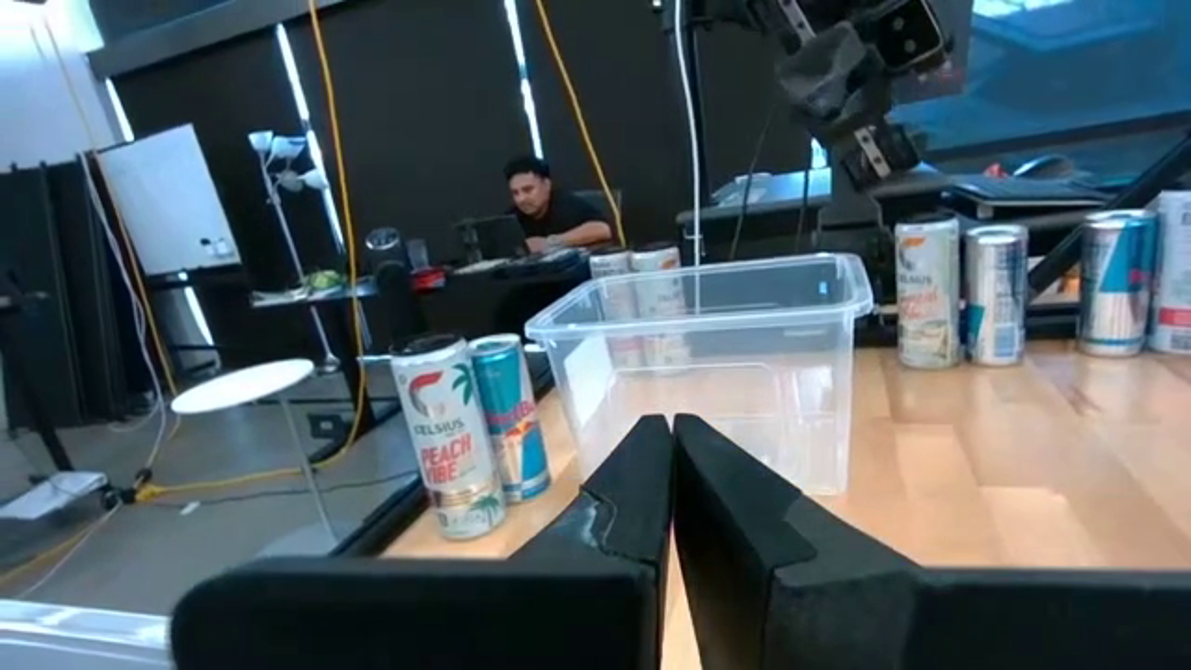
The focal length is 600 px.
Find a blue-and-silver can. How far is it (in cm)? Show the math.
Location: (1119, 231)
Edges: (1112, 356), (1121, 212)
Size in pixels = √((1121 − 1112)² + (356 − 212)²) = 144 px
Real size ≈ 13.8 cm
Distance from the camera = focal length × real size / size in pixels = 600 × 13.8 / 144 = 57.5 cm
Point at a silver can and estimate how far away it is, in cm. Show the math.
Location: (994, 242)
Edges: (996, 226), (996, 365)
Size in pixels = 365 − 226 = 139 px
Real size ≈ 13.9 cm
Distance from the camera = focal length × real size / size in pixels = 600 × 13.9 / 139 = 60.0 cm
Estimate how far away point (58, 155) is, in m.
3.958
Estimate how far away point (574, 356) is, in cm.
48.3
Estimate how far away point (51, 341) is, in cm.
386.1
